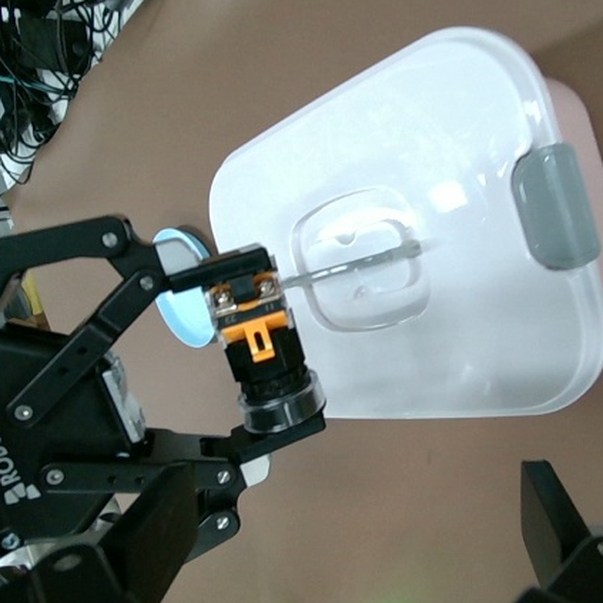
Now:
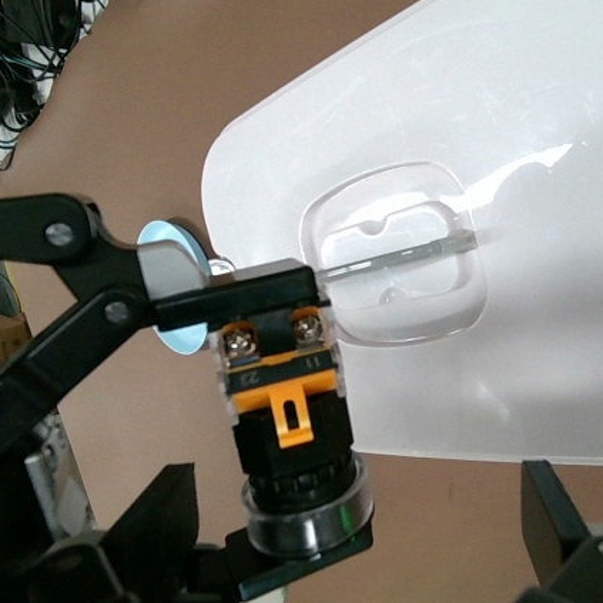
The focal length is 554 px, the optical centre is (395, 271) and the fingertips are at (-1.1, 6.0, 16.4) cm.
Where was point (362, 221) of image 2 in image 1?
[338, 234]
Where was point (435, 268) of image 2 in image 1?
[393, 270]
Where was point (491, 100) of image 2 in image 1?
[425, 144]
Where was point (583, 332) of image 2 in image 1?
[497, 317]
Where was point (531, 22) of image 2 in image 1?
[448, 88]
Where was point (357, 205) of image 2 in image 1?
[333, 222]
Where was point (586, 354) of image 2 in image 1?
[498, 334]
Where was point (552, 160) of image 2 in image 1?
[469, 189]
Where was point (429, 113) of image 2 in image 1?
[383, 152]
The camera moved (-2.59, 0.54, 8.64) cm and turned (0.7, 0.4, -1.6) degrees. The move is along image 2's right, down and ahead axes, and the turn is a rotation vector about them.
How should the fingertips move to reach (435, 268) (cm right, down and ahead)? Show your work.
Match in image 1: (393, 270)
Lens distortion: small
Corrected for the turn = (393, 270) rotated by (-0.7, -0.4, 1.6) degrees = (389, 277)
Parallax in x = 389 − 435 = -46 px
Pixels from centre = 389 − 395 = -6 px
Depth = (focal length × move right − pixels from centre × move ahead) / parallax = (554 × (-2.59) − (-6) × 8.64) / (-46) = (-1434.86 − (-51.84)) / (-46) = -1383.02 / (-46) = 30.1 cm
Right of the camera = (x − centre x) × depth / focal length = (435 − 395) × 30.1 / 554 = 2.2 cm
Down from the camera = (y − centre y) × depth / focal length = (268 − 271) × 30.1 / 554 = -0.2 cm
From the fingertips = (right, down, depth) − fingertips = (2.2, -0.2, 30.1) − (-1.1, 6.0, 16.4) = (3.3, -6.2, 13.7) cm
Would closing now pinch that exact spot? no
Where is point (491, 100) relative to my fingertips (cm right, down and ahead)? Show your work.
Match in image 1: (425, 144)
Lens distortion: small
Corrected for the turn = (425, 144) rotated by (-0.7, -0.4, 1.6) degrees = (424, 152)
Parallax in x = 424 − 491 = -67 px
Pixels from centre = 424 − 395 = 29 px
Depth = (focal length × move right − pixels from centre × move ahead) / parallax = (554 × (-2.59) − 29 × 8.64) / (-67) = (-1434.86 − 250.56) / (-67) = -1685.42 / (-67) = 25.2 cm
Right of the camera = (x − centre x) × depth / focal length = (491 − 395) × 25.2 / 554 = 4.4 cm
Down from the camera = (y − centre y) × depth / focal length = (100 − 271) × 25.2 / 554 = -7.8 cm
From the fingertips = (right, down, depth) − fingertips = (4.4, -7.8, 25.2) − (-1.1, 6.0, 16.4) = (5.5, -13.8, 8.8) cm
Would closing now pinch that exact spot? no
